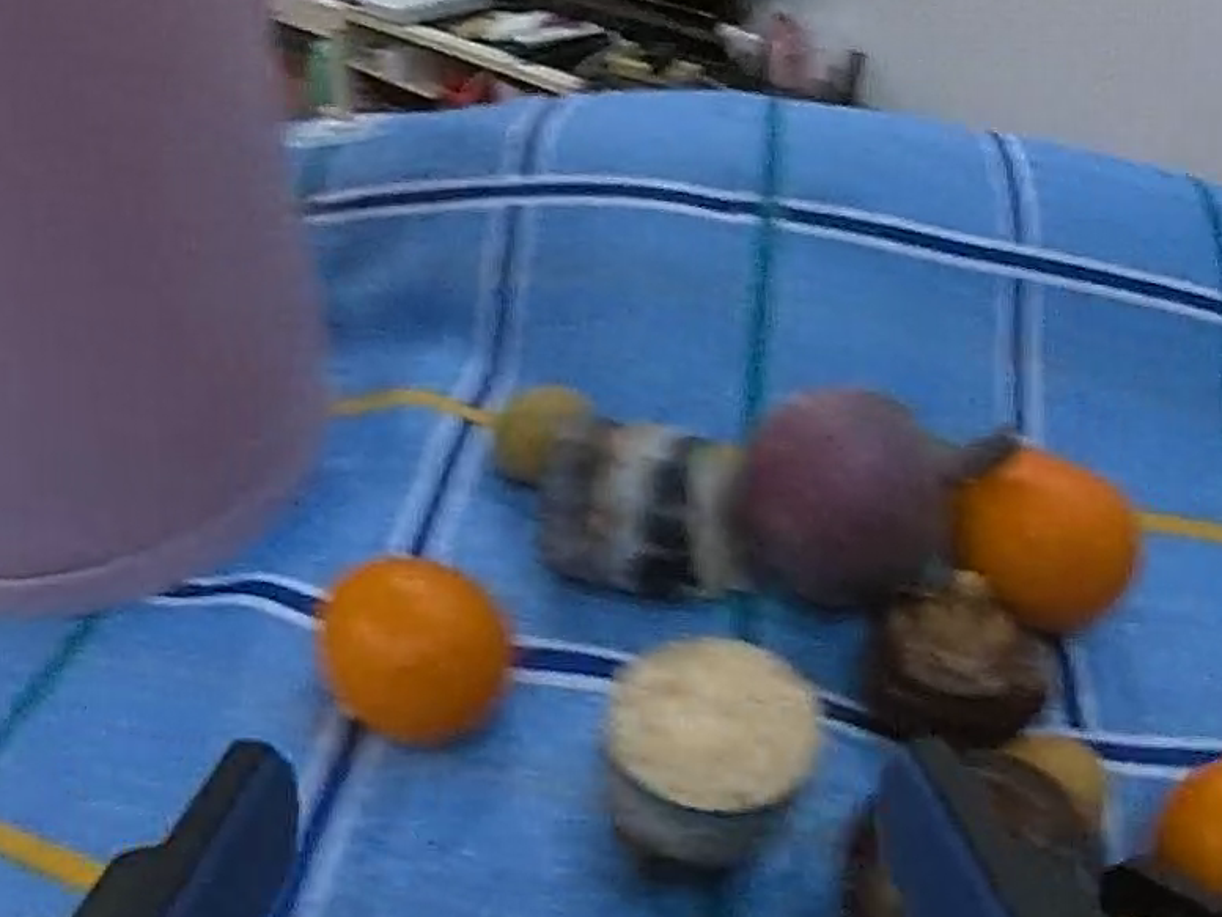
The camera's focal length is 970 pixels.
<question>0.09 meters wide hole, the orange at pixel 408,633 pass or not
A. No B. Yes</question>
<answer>B</answer>
